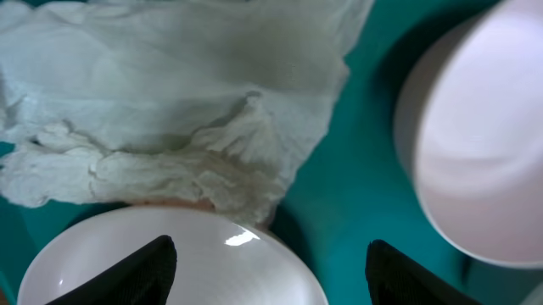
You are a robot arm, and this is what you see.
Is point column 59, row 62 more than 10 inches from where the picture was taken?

Nope.

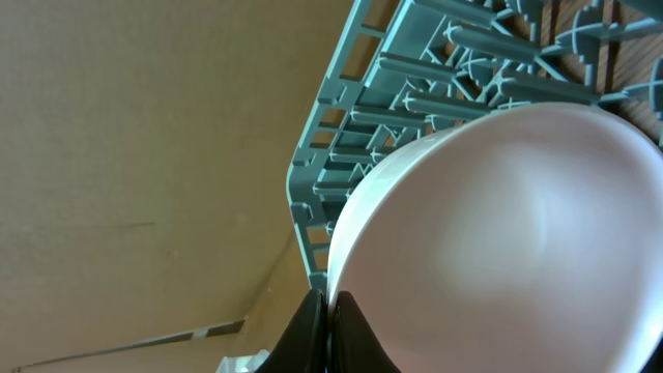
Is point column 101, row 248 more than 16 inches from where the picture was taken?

Yep.

